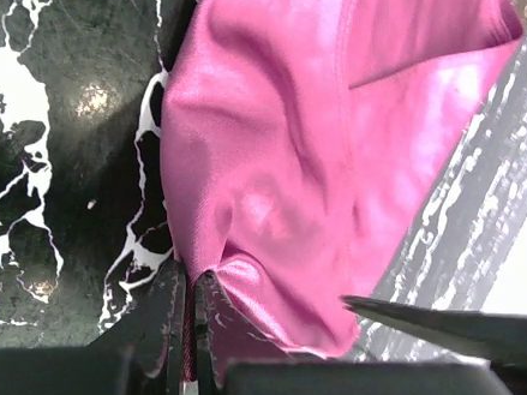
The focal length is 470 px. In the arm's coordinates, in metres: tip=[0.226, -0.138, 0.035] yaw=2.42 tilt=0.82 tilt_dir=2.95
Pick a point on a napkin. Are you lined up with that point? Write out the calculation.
Napkin: pixel (330, 100)
Where the gripper would land if it went straight down: (190, 270)
Error right in the picture ≈ 0.103 m
Error up in the picture ≈ 0.033 m
Picture right, in the arm's axes = (cos(yaw), sin(yaw)) = (cos(2.42), sin(2.42)) = (-0.751, 0.661)
Picture up, in the arm's axes = (-sin(yaw), cos(yaw)) = (-0.661, -0.751)
Move = error right × picture right + error up × picture up = 0.103 × (-0.751, 0.661) + 0.033 × (-0.661, -0.751) = (-0.099, 0.043) m
New position = tip + move = (0.226, -0.138) + (-0.099, 0.043) = (0.127, -0.095) m
Length of the move = √((-0.099)² + 0.043²) = 0.108 m
Lined up (within 0.02 m)? 0.108 ≥ 0.02, so no
